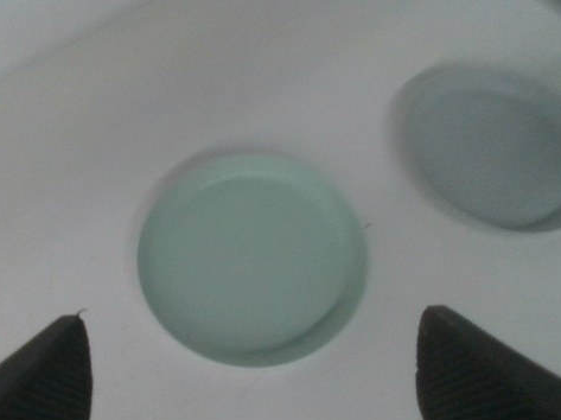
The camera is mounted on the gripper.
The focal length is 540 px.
Query: Is the green bowl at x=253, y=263 less than 80 cm from the gripper's fingertips?
Result: Yep.
